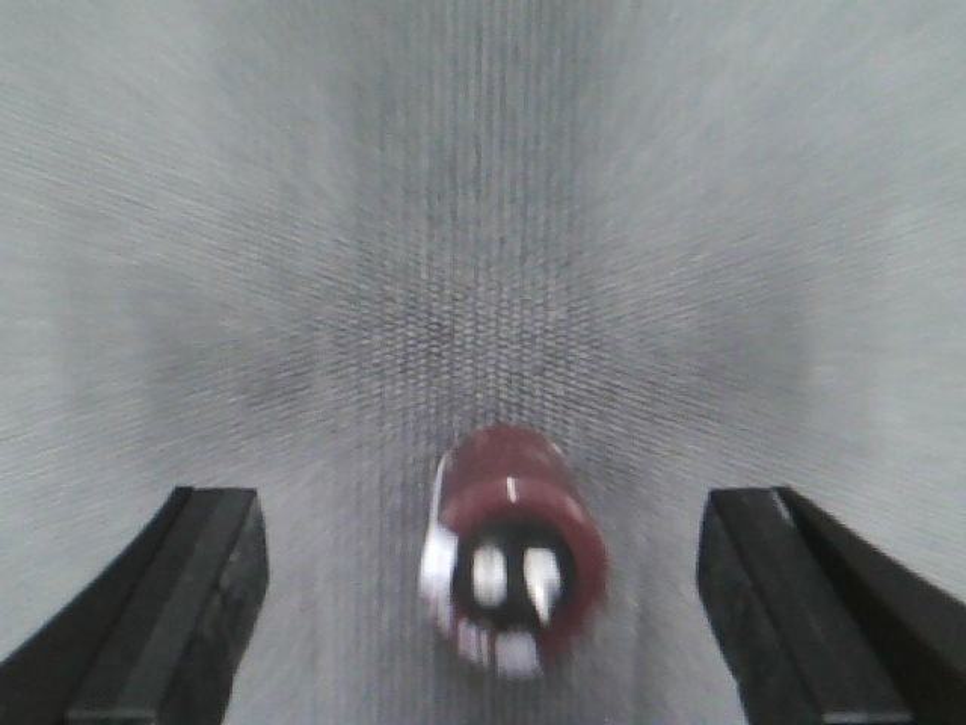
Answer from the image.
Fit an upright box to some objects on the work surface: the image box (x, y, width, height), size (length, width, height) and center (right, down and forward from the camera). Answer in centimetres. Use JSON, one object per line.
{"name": "dark red glossy object", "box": [423, 424, 184, 253], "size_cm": [3.2, 3.0, 4.5], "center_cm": [0.4, 3.0, 14.4]}

